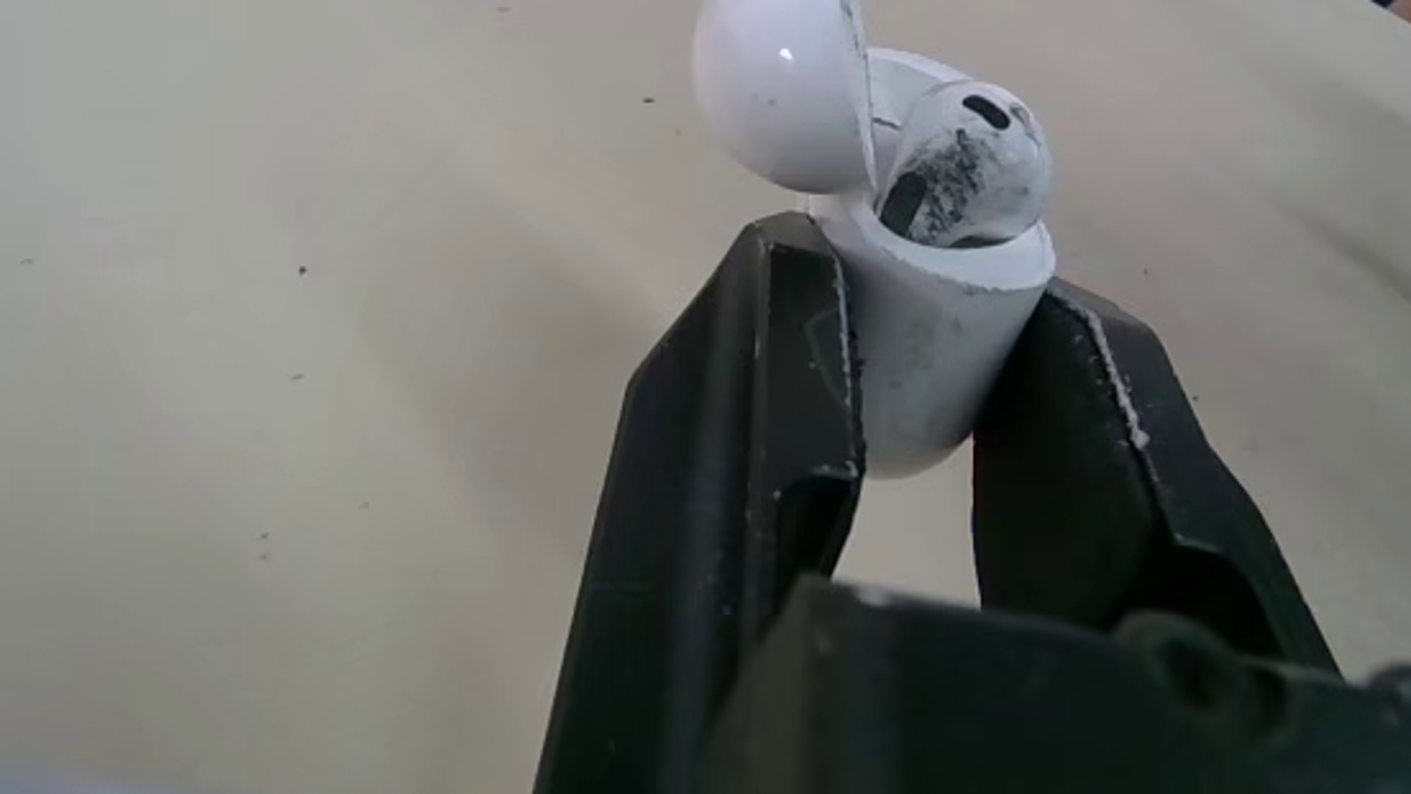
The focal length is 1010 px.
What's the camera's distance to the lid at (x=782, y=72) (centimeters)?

7.6

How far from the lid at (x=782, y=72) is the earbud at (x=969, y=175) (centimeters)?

1.6

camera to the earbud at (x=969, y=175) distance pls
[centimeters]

7.8

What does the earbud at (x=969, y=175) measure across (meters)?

0.013

